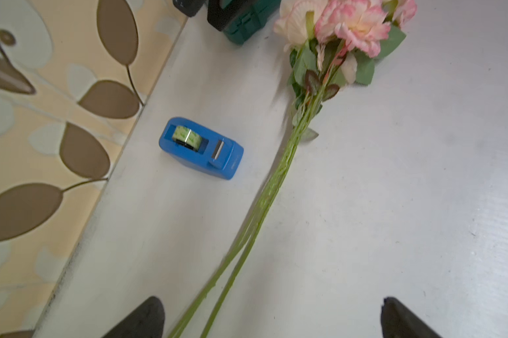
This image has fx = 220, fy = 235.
<question>Tap the bouquet on its side nearest the blue tape dispenser. Does it scoot right or left as the camera sees it?</question>
<answer>right</answer>
<question>Which appears later when sweeping across the photo from left to right, the blue tape dispenser or the bouquet?</question>
<answer>the bouquet</answer>
